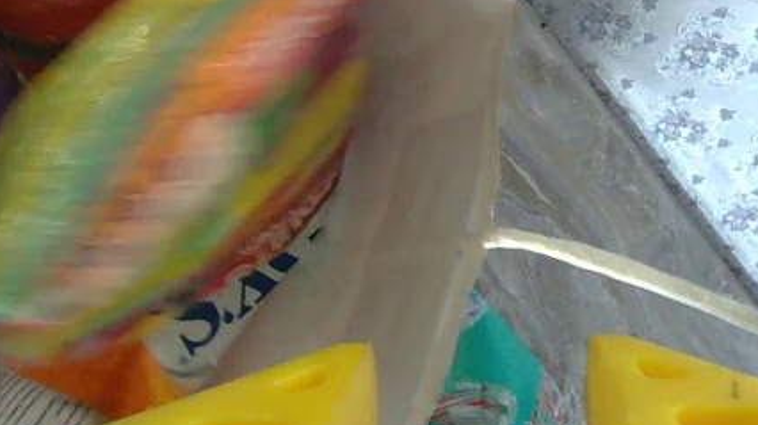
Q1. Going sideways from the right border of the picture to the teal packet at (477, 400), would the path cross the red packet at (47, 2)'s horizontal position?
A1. no

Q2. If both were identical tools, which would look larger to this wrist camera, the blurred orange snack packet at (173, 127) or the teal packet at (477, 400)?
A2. the blurred orange snack packet

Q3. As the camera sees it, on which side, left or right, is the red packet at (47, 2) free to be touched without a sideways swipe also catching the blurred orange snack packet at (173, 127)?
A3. left

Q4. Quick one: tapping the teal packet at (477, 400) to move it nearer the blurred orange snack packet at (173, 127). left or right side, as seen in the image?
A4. right

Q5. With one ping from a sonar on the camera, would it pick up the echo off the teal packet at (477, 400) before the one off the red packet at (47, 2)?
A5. no

